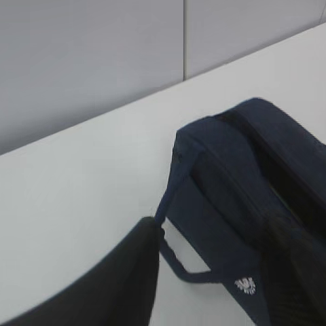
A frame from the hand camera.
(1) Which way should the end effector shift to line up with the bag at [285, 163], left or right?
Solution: right
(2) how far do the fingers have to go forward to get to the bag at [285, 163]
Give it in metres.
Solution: 0.211 metres
